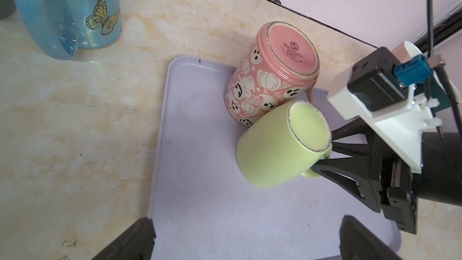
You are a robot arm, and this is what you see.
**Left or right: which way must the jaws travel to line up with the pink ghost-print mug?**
right

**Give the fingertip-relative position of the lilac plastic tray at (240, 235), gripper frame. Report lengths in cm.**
left: 0.4 centimeters, then down: 12.5 centimeters, then forward: 8.0 centimeters

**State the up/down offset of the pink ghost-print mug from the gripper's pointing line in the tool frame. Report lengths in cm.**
up: 3.7 centimeters

